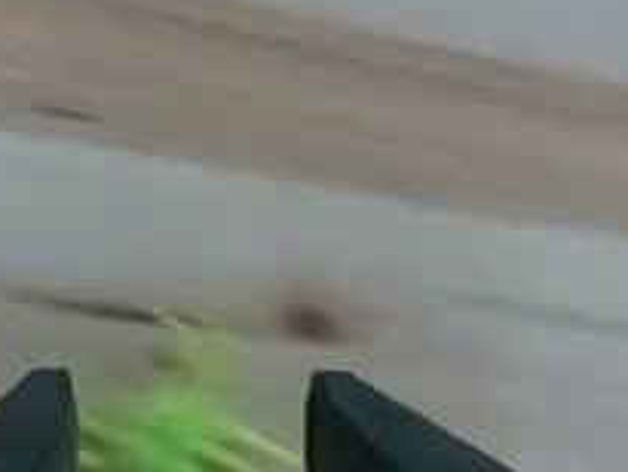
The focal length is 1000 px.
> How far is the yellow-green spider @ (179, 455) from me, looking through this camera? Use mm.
The camera is 124 mm from the yellow-green spider @ (179, 455).
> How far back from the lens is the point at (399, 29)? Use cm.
I'd estimate 13 cm.
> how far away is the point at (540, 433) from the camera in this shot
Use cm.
Roughly 14 cm.
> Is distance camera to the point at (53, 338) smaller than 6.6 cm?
no
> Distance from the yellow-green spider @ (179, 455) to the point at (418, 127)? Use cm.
About 5 cm.
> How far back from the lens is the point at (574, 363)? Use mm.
I'd say 140 mm.
